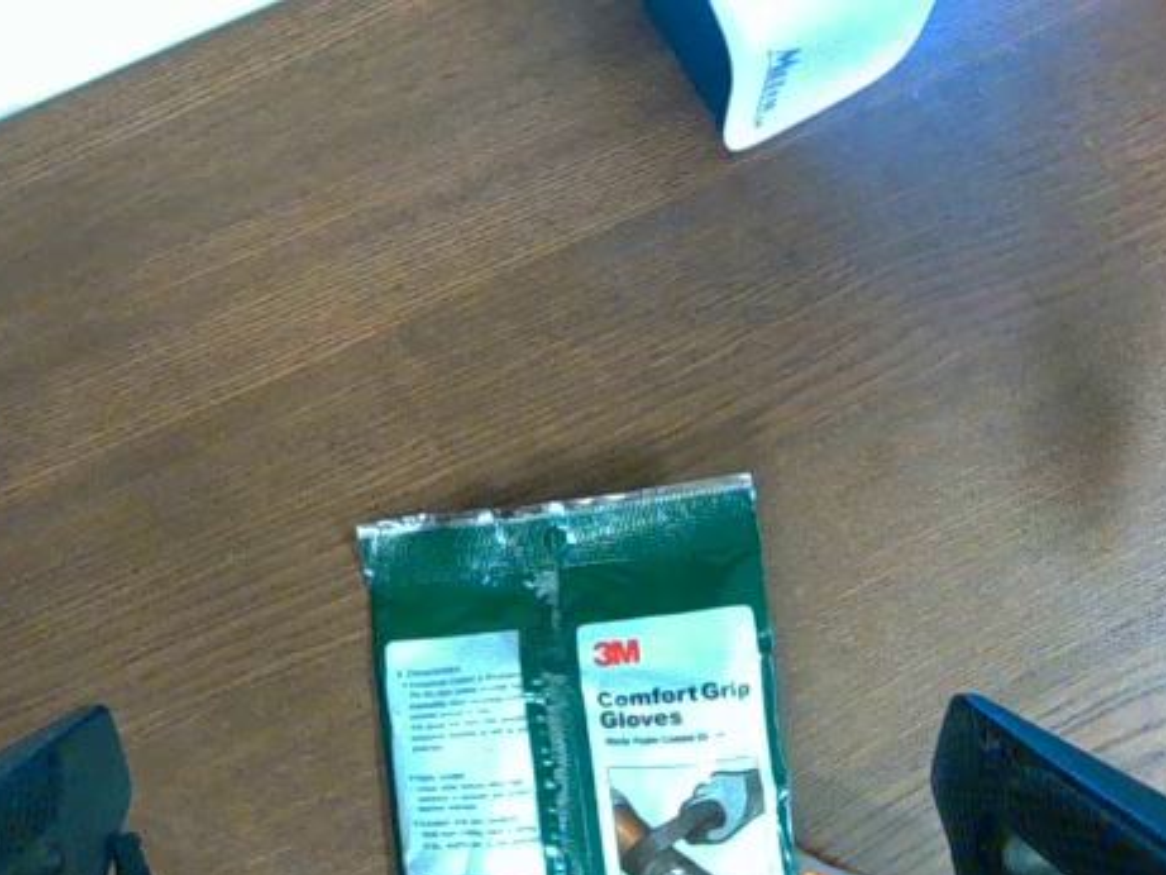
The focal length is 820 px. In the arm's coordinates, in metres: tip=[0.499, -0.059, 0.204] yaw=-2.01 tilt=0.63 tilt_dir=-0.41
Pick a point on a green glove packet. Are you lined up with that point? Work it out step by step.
Green glove packet: pixel (572, 694)
Spot straight below the gripper: (543, 650)
Offset right in the image ≈ 0.010 m
Offset up in the image ≈ -0.014 m
Image right, in the arm's axes = (cos(yaw), sin(yaw)) = (cos(-2.01), sin(-2.01)) = (-0.425, -0.905)
Image up, in the arm's axes = (-sin(yaw), cos(yaw)) = (0.905, -0.425)
Move = offset right * image right + offset up * image up = 0.010 * (-0.425, -0.905) + (-0.014) * (0.905, -0.425) = (-0.017, -0.003) m
New position = tip + move = (0.499, -0.059) + (-0.017, -0.003) = (0.482, -0.062) m
Distance to move = sqrt((-0.017)^2 + (-0.003)^2) = 0.017 m
Lined up (within 0.02 m)? 0.017 < 0.02, so yes
